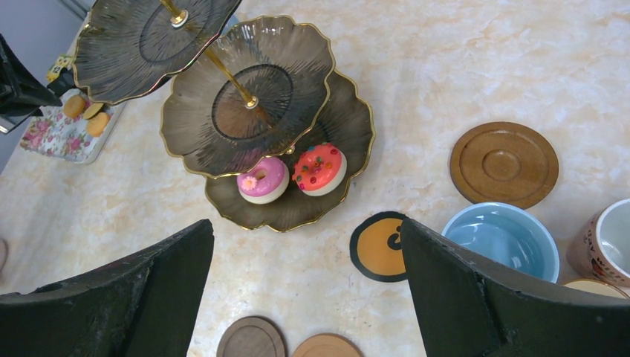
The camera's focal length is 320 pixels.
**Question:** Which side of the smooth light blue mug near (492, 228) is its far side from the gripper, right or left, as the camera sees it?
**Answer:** right

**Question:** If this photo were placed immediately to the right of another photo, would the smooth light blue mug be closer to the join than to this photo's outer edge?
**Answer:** no

